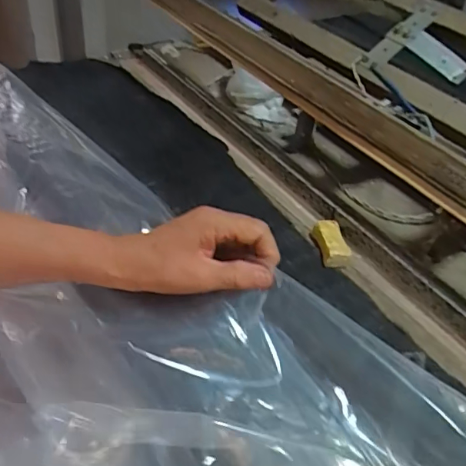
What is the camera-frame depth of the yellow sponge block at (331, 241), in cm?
46.4
